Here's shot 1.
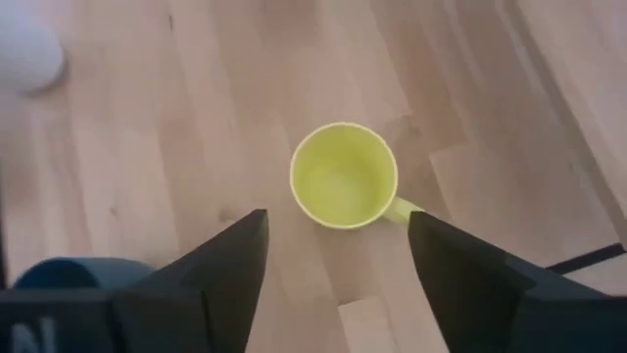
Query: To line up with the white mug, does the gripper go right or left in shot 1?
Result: left
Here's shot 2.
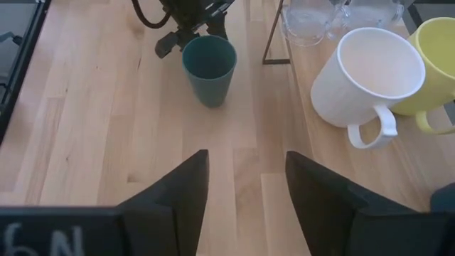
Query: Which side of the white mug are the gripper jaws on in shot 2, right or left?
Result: left
